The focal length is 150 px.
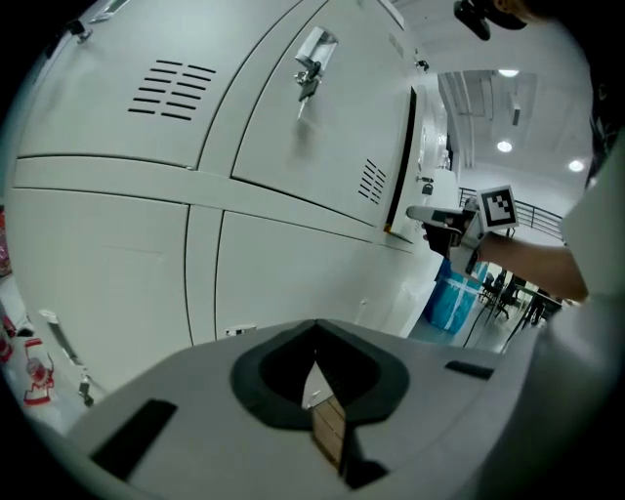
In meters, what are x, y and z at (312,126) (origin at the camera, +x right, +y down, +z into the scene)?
(-0.002, -0.141, 0.143)

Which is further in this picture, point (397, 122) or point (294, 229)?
point (397, 122)

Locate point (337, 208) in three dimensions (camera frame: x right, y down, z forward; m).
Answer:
(0.034, -0.056, 0.205)

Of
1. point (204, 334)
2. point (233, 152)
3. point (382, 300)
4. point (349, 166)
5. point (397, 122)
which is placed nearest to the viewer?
point (233, 152)

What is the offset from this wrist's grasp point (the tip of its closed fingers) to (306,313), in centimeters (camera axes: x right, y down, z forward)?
(-2.0, 5.9, 12.5)

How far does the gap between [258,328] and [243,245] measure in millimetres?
125

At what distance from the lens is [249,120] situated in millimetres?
108

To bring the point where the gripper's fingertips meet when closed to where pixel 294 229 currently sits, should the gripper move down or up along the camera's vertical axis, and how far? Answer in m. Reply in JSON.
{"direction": "up", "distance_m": 0.076}

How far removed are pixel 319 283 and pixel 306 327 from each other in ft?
0.45

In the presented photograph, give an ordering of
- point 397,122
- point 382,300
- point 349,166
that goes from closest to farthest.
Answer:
point 349,166, point 397,122, point 382,300

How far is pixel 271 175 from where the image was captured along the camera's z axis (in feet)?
0.46

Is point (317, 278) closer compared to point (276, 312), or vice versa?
point (276, 312)

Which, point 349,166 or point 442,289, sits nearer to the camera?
point 349,166

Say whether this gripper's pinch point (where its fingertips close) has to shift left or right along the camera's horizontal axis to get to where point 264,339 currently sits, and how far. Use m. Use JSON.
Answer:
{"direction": "left", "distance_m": 0.036}

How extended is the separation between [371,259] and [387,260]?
0.08 meters

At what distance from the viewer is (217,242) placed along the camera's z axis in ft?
0.42

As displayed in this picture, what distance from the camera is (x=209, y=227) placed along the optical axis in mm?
120

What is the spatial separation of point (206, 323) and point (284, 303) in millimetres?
106

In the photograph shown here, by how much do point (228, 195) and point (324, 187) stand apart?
11.5 centimetres

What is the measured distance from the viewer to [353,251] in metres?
0.26

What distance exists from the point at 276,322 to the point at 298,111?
10.91 inches

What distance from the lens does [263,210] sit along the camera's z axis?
0.15 meters

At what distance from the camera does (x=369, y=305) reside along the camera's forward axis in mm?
379

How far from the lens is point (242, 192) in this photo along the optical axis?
129mm

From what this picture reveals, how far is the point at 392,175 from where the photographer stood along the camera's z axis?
0.26 m

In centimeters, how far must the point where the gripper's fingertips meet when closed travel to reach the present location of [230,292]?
11.0

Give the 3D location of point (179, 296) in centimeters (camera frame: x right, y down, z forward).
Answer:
(-13.9, 5.1, 11.7)
